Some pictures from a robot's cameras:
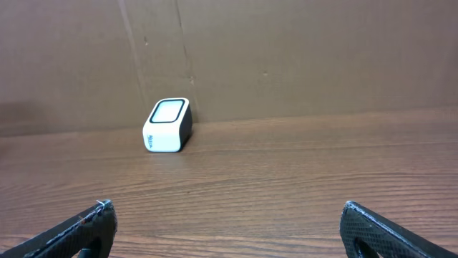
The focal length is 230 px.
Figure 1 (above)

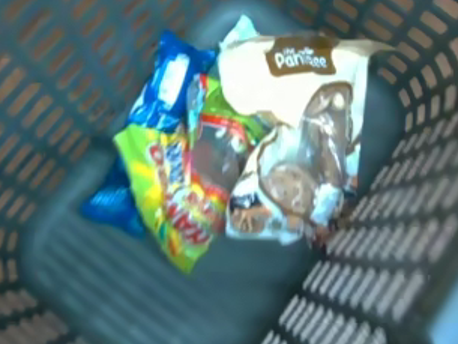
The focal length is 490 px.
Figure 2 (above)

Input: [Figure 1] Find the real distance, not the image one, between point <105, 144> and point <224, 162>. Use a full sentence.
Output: The 3D distance between point <105, 144> and point <224, 162> comes to 13.8 inches.
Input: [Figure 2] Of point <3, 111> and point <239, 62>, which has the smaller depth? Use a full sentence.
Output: In the comparison between point <3, 111> and point <239, 62>, the closer to the camera is point <3, 111>.
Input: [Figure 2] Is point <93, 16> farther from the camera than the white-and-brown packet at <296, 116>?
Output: no
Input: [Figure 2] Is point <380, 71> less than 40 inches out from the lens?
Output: yes
